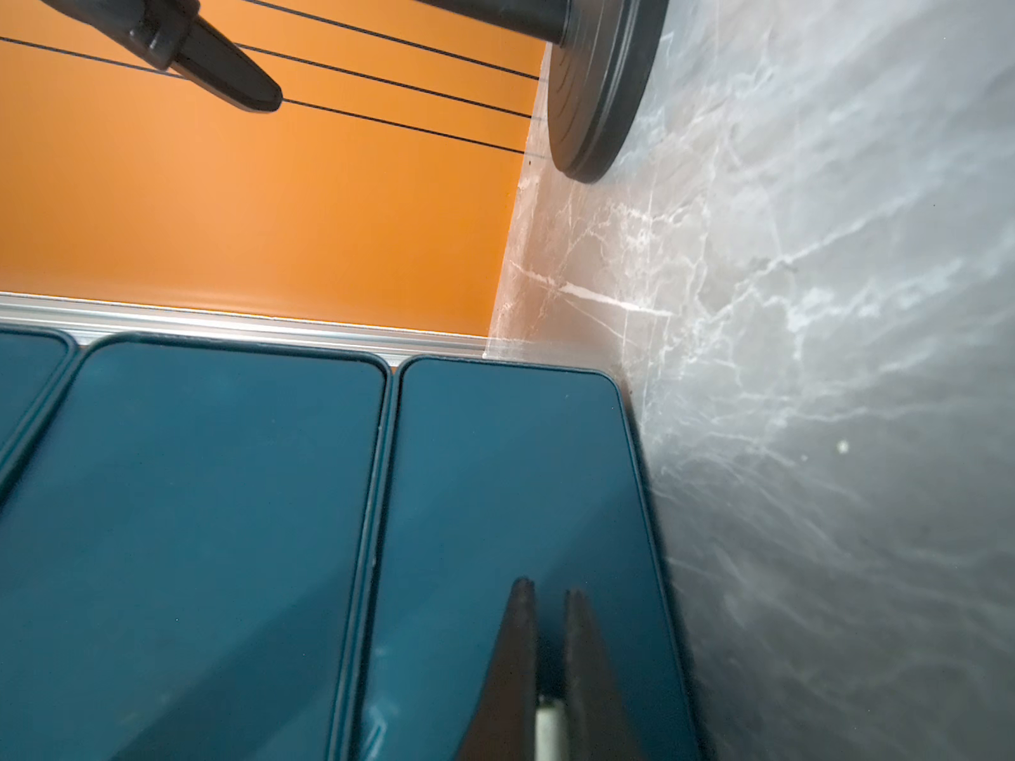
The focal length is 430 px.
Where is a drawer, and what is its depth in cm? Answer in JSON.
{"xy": [500, 494], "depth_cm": 11.6}
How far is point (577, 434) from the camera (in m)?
0.132
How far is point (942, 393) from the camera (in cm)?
5.6
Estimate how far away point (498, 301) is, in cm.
54.4
